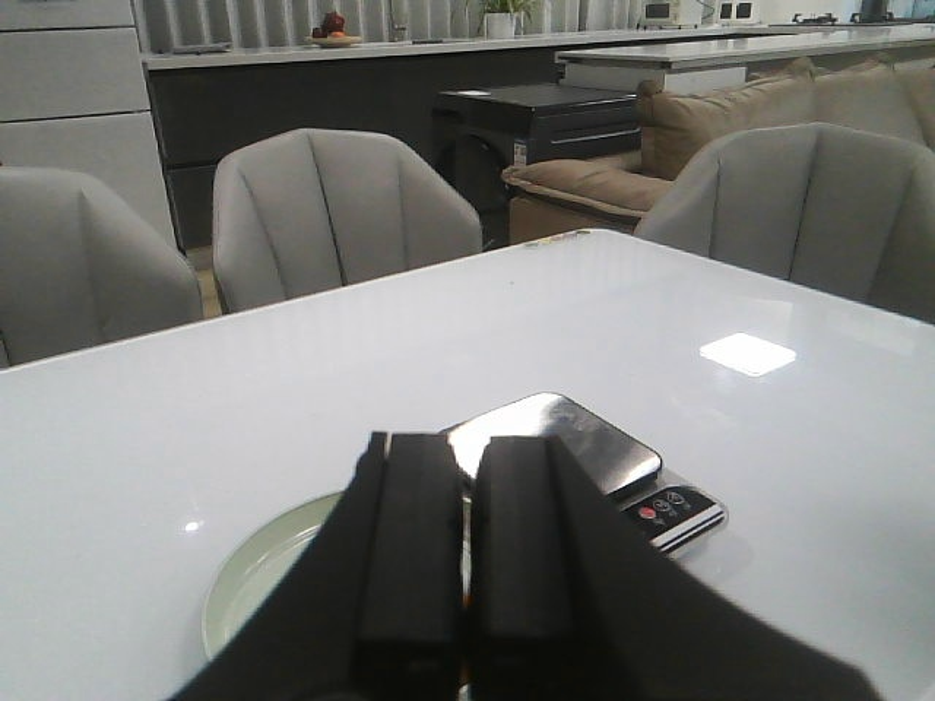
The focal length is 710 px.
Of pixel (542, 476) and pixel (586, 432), pixel (542, 476) is higher.
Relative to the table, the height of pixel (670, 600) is 30 cm.
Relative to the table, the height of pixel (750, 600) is 0 cm.
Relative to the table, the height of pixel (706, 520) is 2 cm.
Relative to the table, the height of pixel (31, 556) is 0 cm.
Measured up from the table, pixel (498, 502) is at 29 cm.
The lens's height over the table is 35 cm.
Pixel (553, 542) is 29 cm above the table.
